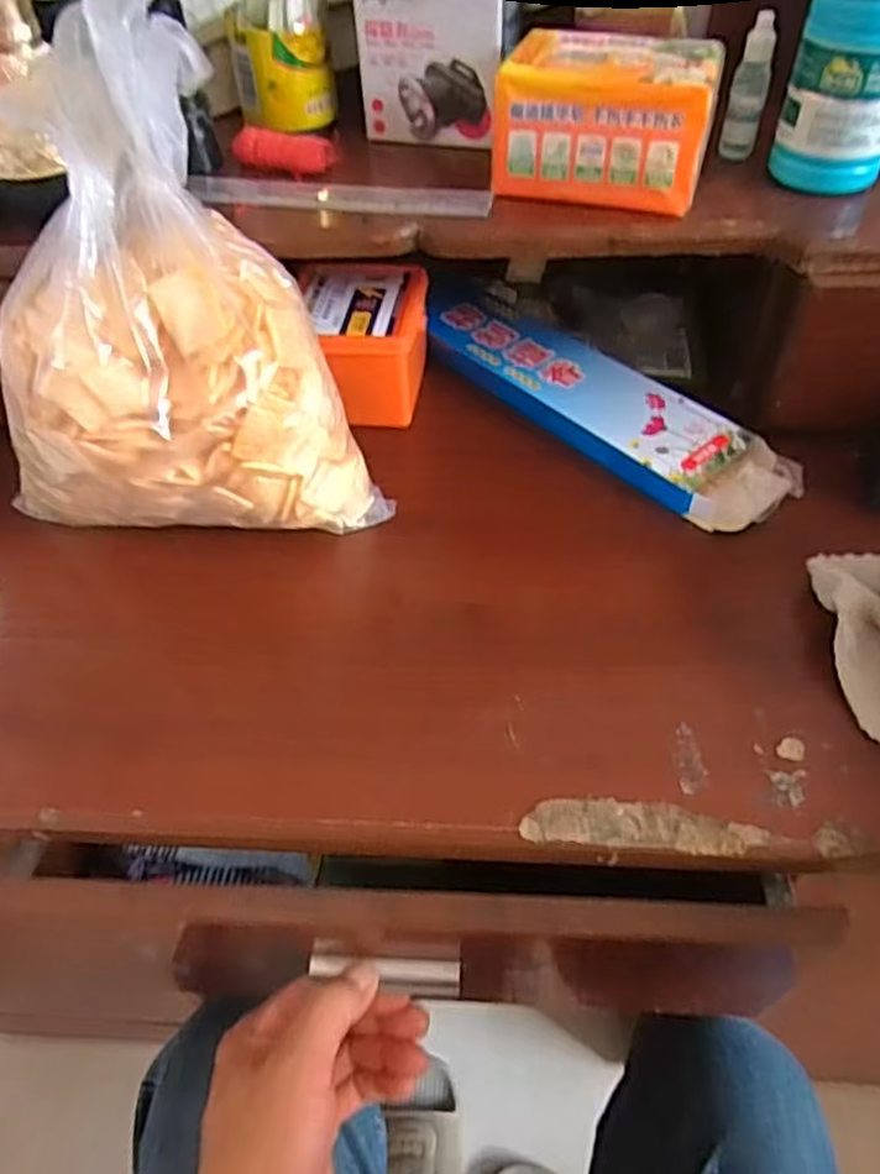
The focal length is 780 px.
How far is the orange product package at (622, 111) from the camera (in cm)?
44.1
